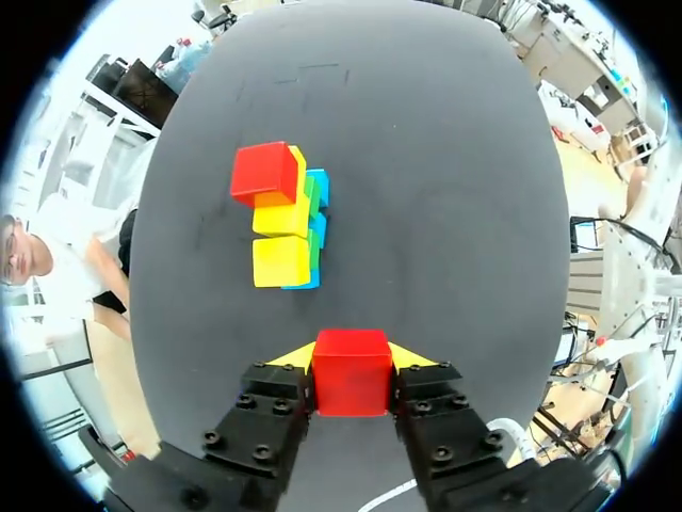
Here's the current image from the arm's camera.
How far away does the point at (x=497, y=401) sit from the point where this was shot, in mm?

201 millimetres.

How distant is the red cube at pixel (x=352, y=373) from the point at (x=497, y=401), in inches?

10.2 inches.

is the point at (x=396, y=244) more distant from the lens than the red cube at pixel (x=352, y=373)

Yes.

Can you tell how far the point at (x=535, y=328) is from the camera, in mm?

203 millimetres.

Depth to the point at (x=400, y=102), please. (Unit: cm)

22.6 centimetres.

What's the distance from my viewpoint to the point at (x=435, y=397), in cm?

6.6 centimetres.

